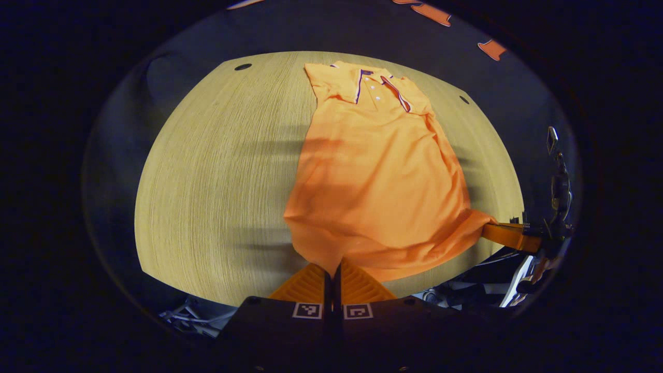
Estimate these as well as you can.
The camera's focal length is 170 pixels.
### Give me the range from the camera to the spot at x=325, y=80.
around 11.5 inches

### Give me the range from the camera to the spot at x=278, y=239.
around 7.2 inches

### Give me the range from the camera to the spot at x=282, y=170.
around 8.3 inches

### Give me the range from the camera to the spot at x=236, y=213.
around 7.3 inches

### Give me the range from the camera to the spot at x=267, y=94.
around 10.5 inches

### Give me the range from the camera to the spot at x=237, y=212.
around 7.3 inches

